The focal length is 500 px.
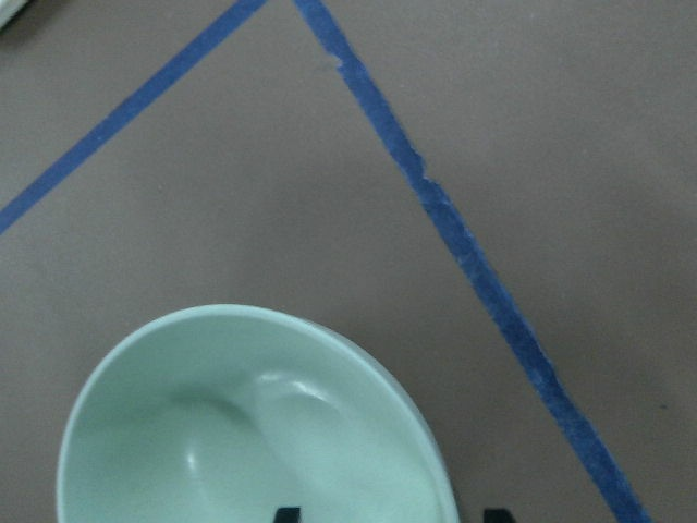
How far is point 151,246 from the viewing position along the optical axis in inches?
8.83

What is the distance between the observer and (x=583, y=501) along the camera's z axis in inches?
6.73

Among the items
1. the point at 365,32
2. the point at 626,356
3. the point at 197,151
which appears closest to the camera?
the point at 626,356

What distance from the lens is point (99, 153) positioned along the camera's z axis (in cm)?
23.3

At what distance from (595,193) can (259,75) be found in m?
0.14

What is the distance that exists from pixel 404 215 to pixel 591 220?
0.211 feet

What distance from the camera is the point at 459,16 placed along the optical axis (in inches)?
7.23

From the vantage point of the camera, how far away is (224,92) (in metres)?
0.21

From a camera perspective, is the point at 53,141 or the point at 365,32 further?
the point at 53,141

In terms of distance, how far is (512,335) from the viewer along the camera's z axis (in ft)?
0.58

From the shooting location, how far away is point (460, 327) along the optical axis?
0.602 ft

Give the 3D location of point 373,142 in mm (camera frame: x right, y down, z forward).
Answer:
(9, -45, 193)

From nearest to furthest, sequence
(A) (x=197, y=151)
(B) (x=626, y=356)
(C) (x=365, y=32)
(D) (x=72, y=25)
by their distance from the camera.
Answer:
(B) (x=626, y=356) < (C) (x=365, y=32) < (A) (x=197, y=151) < (D) (x=72, y=25)

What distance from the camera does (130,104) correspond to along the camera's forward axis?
228 millimetres

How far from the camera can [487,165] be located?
0.18 metres

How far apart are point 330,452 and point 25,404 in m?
0.16

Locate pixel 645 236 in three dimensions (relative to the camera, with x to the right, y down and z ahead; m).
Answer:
(0.097, -0.008, 0.165)

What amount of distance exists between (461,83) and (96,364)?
201 millimetres

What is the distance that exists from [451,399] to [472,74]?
0.12m

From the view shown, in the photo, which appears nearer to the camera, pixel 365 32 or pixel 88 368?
pixel 365 32

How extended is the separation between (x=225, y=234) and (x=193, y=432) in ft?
0.26

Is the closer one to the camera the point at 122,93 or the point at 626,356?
the point at 626,356

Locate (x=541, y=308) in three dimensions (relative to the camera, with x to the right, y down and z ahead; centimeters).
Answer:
(6.7, 1.7, 17.5)
